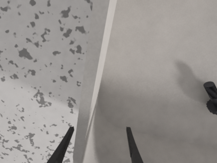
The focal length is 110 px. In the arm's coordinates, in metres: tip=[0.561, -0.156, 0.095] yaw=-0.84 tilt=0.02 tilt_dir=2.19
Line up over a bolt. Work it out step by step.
Bolt: pixel (212, 96)
Spot straight below the gripper: (103, 107)
Error right in the image ~ 0.104 m
Error up in the image ~ 0.023 m
Image right, in the arm's axes = (cos(yaw), sin(yaw)) = (cos(-0.84), sin(-0.84)) = (0.667, -0.745)
Image up, in the arm's axes = (-sin(yaw), cos(yaw)) = (0.745, 0.667)
Move = error right * image right + error up * image up = 0.104 * (0.667, -0.745) + 0.023 * (0.745, 0.667) = (0.087, -0.062) m
Goal = tip + move = (0.561, -0.156) + (0.087, -0.062) = (0.648, -0.218) m
Length of the move = sqrt(0.087**2 + (-0.062)**2) = 0.107 m
Lined up to begin with (within 0.02 m)? 0.107 >= 0.02, so no
